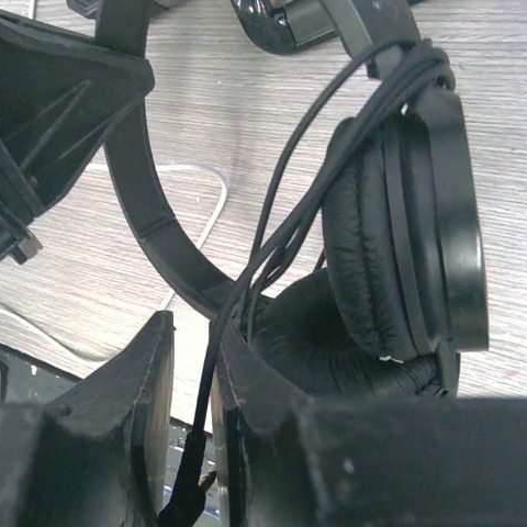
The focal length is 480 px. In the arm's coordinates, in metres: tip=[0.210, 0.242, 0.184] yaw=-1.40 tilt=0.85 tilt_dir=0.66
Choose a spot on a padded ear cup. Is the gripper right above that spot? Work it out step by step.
Padded ear cup: at (354, 209)
Spot straight below the gripper: (323, 262)
Offset right in the picture ≈ 0.051 m
Offset up in the picture ≈ 0.037 m
Picture right, in the arm's axes = (cos(yaw), sin(yaw)) = (cos(-1.40), sin(-1.40)) = (0.170, -0.985)
Picture up, in the arm's axes = (-sin(yaw), cos(yaw)) = (0.985, 0.170)
Move = offset right × picture right + offset up × picture up = 0.051 × (0.170, -0.985) + 0.037 × (0.985, 0.170) = (0.045, -0.044) m
New position = tip + move = (0.210, 0.242) + (0.045, -0.044) = (0.255, 0.198) m
Distance to move = √(0.045² + (-0.044)²) = 0.063 m
Lined up (within 0.02 m)? 0.063 ≥ 0.02, so no
